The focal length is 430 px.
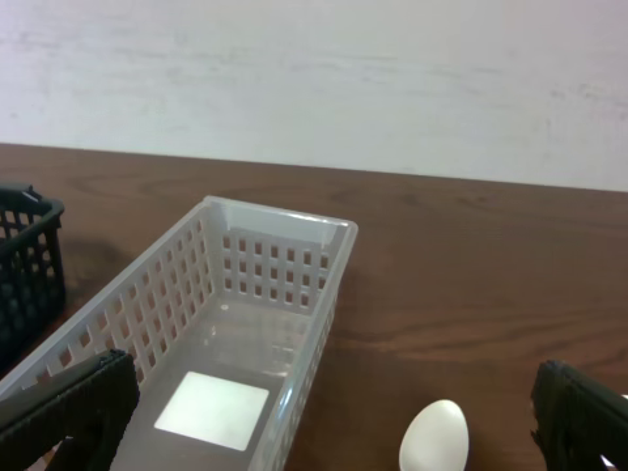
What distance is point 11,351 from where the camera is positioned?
30.6cm

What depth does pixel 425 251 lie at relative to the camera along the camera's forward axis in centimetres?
44.3

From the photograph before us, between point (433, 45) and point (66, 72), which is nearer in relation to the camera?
point (433, 45)

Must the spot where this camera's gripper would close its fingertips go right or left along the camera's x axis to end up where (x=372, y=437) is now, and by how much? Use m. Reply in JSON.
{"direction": "right", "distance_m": 0.033}

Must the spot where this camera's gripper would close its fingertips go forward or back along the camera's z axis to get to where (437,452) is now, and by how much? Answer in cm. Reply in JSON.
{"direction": "forward", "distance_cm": 15.6}

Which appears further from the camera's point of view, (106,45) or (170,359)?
(106,45)

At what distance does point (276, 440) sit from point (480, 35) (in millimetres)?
512

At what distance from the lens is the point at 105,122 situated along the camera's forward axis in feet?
1.979

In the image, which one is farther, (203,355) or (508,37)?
(508,37)

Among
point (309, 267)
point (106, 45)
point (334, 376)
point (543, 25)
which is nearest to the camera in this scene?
point (334, 376)

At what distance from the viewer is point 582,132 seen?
55.7 cm

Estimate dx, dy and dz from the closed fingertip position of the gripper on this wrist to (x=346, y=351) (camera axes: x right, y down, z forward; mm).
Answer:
(21, 54, 230)

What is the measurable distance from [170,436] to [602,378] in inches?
12.19

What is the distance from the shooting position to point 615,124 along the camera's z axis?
0.547m

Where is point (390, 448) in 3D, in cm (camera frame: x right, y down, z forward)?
(4.8, 13.2, 26.0)

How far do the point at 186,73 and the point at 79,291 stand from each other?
32.1 cm

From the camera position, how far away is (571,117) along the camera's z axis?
21.51 inches

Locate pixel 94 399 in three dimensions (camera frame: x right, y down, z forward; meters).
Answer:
(-0.042, 0.032, 0.084)

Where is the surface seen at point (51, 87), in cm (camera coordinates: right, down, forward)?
(-35.3, -20.1, 58.2)

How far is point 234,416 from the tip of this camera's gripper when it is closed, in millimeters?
204

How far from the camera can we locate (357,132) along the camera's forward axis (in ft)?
1.905

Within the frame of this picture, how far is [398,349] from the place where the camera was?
0.328 m

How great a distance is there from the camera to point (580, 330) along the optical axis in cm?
35.3

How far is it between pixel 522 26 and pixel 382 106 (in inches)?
7.45

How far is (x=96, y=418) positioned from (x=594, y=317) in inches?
16.17

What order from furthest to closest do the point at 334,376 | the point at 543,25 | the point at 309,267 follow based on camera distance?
1. the point at 543,25
2. the point at 309,267
3. the point at 334,376

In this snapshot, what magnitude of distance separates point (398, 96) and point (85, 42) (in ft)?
1.332
